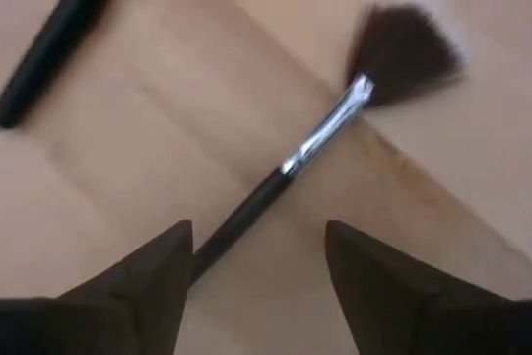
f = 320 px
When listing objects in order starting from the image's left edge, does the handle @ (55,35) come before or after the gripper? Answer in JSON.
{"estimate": "before"}

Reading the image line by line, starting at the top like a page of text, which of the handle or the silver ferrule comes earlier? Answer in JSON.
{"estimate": "the handle"}

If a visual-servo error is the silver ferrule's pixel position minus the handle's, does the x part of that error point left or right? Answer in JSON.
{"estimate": "right"}

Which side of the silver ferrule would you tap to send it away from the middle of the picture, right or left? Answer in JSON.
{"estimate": "left"}

